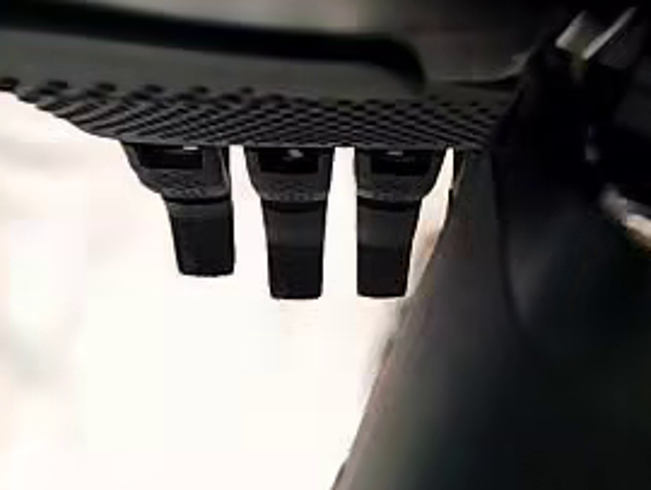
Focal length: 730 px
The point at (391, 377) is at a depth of 70 mm.
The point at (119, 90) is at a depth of 73 mm.
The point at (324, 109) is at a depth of 75 mm.
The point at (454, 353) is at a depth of 61 mm.
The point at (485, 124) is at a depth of 76 mm.
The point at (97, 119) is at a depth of 85 mm.
